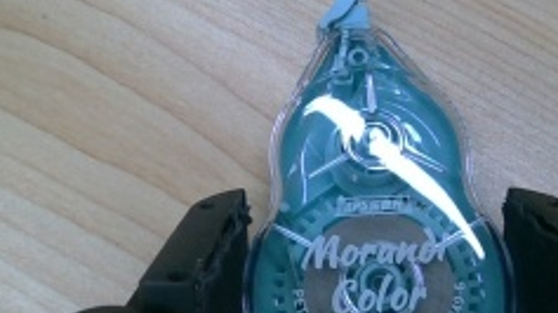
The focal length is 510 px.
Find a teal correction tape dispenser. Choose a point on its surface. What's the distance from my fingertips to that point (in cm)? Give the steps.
Where the fingertips would meet: at (371, 217), depth: about 11.2 cm
Teal correction tape dispenser: at (382, 300), depth: about 8.2 cm
Ahead = object depth - fingertip depth = 8.2 - 11.2 = -3.0 cm
Right of the fingertips: about -0.1 cm
Down from the fingertips: about 1.1 cm
Straight-line distance = sqrt(ahead^2 + right^2 + down^2) = sqrt((-3.0)^2 + (-0.1)^2 + 1.1^2) = 3.2 cm
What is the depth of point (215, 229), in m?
0.079
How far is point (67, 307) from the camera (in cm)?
10.9
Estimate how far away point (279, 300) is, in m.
0.084
